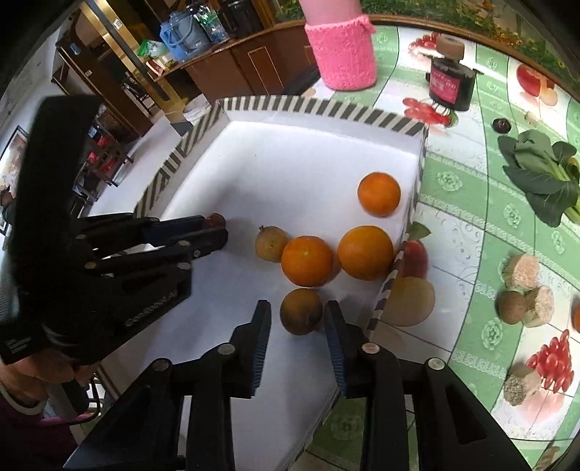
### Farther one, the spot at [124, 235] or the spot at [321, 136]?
the spot at [321, 136]

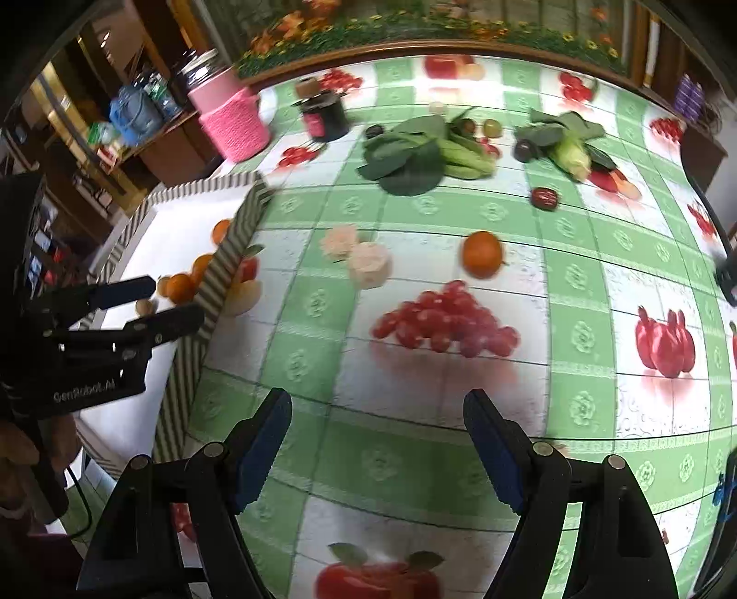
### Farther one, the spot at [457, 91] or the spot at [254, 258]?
the spot at [457, 91]

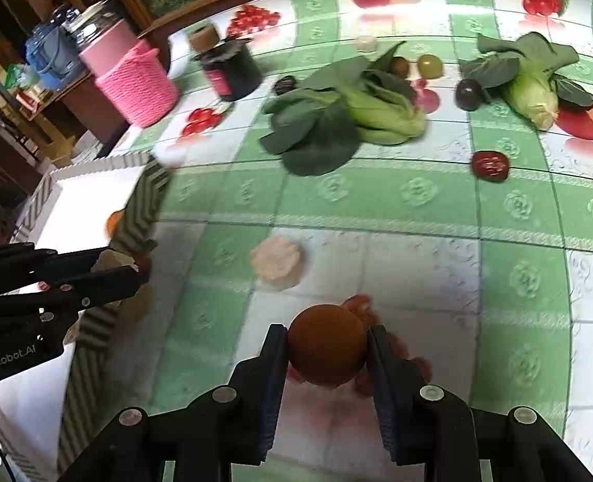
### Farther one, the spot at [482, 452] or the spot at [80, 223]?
the spot at [80, 223]

